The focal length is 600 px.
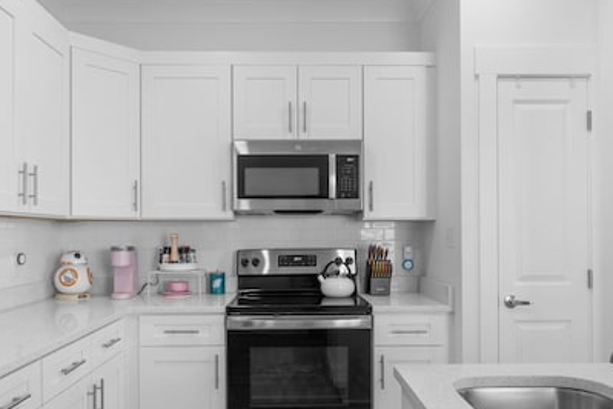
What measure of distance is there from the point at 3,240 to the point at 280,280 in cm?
155

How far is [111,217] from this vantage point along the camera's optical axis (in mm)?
3249

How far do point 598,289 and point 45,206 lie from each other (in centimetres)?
263

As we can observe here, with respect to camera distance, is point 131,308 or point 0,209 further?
point 131,308

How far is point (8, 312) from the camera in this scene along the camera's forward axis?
8.98ft

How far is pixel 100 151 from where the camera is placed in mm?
3206

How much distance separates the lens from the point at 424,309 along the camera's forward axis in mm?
3091

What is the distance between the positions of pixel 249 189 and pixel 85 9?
1.58m

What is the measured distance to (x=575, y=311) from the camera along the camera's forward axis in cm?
290

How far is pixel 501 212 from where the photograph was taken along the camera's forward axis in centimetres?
292

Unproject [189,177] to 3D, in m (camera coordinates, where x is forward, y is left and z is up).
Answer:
(3.42, 0.67, 0.15)

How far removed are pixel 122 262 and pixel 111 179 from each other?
1.64ft

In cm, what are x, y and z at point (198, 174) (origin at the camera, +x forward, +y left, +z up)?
(342, 62, 17)

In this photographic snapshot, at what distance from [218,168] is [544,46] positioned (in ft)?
5.96

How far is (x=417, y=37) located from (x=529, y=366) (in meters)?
2.67

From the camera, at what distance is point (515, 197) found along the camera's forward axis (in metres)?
2.92

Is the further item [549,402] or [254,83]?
[254,83]

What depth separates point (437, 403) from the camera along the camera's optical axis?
1275 mm

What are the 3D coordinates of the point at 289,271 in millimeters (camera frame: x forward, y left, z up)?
(3640, 104, -411)

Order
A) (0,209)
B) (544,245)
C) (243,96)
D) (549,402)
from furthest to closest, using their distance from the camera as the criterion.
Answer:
1. (243,96)
2. (544,245)
3. (0,209)
4. (549,402)

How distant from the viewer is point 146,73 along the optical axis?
134 inches

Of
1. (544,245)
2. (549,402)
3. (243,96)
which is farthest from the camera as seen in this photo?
(243,96)
